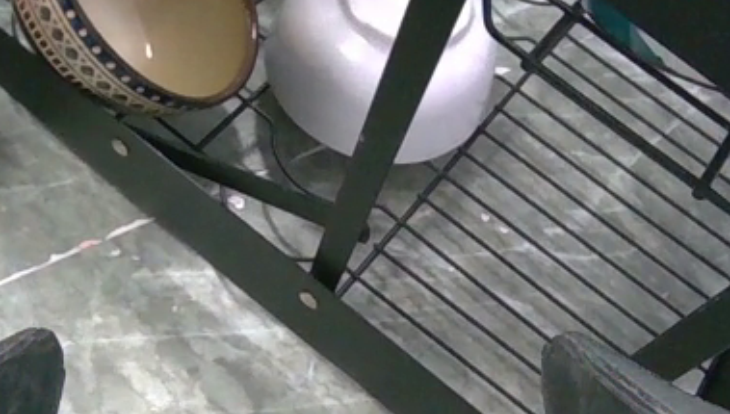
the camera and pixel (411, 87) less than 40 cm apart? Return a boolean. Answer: true
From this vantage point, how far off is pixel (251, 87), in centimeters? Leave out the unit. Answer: 42.0
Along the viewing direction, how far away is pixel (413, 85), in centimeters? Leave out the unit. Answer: 20.9
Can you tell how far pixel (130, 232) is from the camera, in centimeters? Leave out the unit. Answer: 36.7
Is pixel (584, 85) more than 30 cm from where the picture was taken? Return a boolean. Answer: true
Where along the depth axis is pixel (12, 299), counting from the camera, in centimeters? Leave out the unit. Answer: 33.9
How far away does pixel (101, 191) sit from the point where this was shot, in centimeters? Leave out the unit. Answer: 37.3
